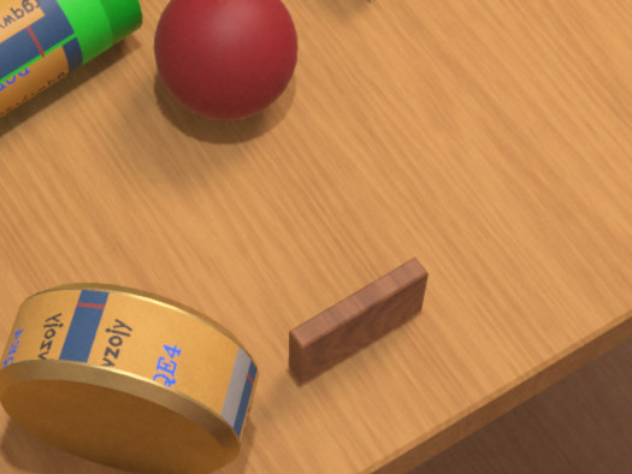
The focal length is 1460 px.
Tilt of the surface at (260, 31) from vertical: 54°
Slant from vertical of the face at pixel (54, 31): 39°
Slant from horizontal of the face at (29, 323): 46°
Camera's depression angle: 61°
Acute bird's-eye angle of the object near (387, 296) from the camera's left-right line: 34°
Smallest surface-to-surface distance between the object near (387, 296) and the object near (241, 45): 3.5 inches
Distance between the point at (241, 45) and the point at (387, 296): 4.4 inches
